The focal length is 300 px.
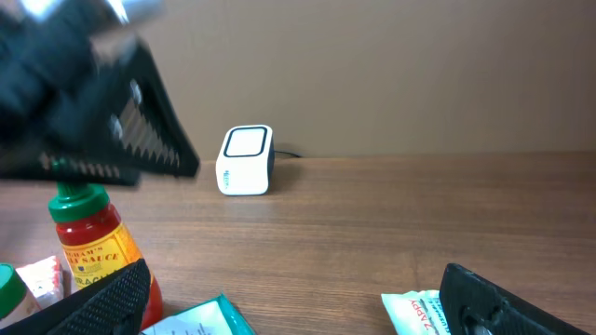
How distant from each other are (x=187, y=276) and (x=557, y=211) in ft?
1.615

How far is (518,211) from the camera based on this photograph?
0.414 metres

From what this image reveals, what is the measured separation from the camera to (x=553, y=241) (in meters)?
0.357

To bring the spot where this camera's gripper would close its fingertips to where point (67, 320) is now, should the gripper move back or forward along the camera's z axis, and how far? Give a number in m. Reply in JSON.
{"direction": "back", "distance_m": 0.033}

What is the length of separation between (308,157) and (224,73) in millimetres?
238

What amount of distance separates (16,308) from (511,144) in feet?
2.435

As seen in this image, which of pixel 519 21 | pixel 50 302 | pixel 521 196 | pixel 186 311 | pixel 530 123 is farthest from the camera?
pixel 530 123

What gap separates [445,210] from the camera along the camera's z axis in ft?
1.417

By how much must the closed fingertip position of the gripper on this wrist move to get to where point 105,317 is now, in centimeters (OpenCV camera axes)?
(-4.7, 0.3, -2.0)

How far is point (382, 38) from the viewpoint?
522 millimetres

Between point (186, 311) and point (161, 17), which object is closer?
point (186, 311)

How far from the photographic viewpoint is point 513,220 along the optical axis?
39.9cm

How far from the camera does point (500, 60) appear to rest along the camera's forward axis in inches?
20.04

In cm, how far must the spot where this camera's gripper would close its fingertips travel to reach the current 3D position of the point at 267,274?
27.5

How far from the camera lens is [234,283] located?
344 mm

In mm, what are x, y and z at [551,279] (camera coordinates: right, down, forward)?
(265, 116, 309)

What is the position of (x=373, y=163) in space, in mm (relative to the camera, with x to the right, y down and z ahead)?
(154, -7, 591)

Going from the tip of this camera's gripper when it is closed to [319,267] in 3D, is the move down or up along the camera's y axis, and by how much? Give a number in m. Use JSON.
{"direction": "down", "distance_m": 0.084}

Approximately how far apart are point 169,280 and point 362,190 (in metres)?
0.315

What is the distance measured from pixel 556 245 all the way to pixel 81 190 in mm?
494

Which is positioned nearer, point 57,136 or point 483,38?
point 57,136

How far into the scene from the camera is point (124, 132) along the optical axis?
0.138 m

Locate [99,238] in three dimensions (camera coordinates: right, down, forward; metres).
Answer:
(-0.157, 0.058, 0.241)

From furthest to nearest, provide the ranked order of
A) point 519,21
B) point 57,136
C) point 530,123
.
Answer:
point 530,123
point 519,21
point 57,136

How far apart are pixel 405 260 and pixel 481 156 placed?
1.113 feet

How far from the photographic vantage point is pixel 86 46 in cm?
12.4

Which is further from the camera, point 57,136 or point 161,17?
point 161,17
